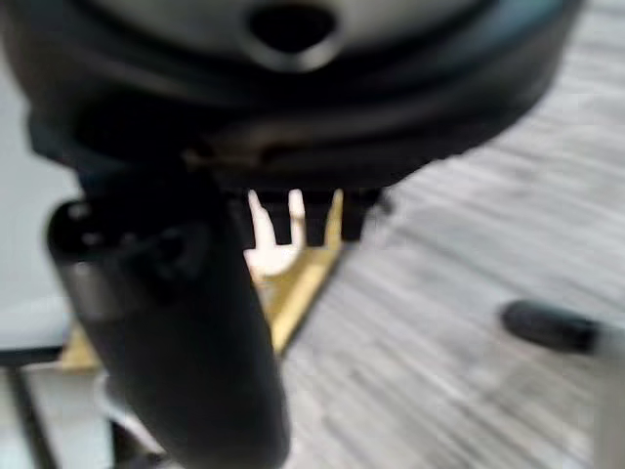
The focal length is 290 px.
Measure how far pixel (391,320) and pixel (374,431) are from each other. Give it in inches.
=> 8.3 in
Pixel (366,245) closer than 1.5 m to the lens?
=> yep
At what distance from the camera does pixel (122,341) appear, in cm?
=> 6.3 cm
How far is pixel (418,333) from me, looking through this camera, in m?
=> 0.559 m
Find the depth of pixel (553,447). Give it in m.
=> 0.445 m
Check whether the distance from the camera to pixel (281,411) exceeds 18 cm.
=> nope
